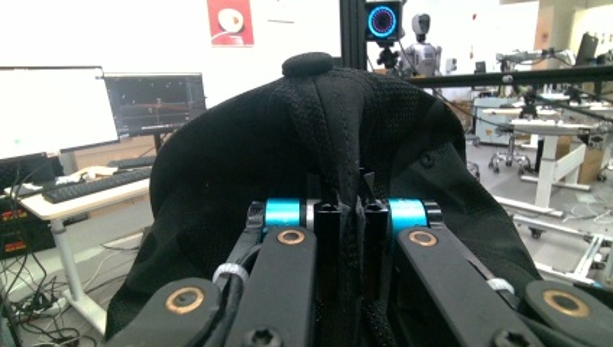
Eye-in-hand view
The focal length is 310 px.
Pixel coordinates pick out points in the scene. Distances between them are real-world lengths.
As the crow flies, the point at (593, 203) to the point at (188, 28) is 363.9 cm.
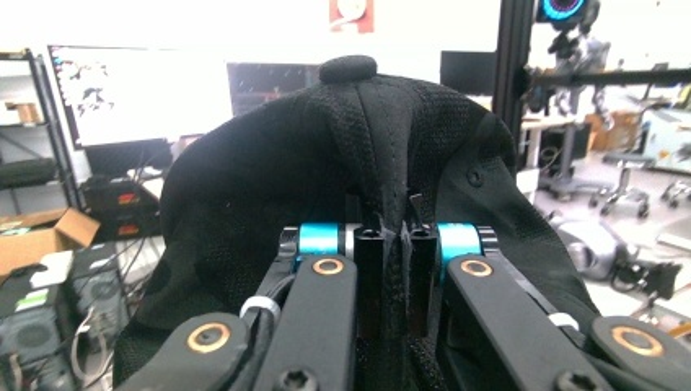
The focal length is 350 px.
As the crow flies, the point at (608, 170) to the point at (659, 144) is 80.3 cm.
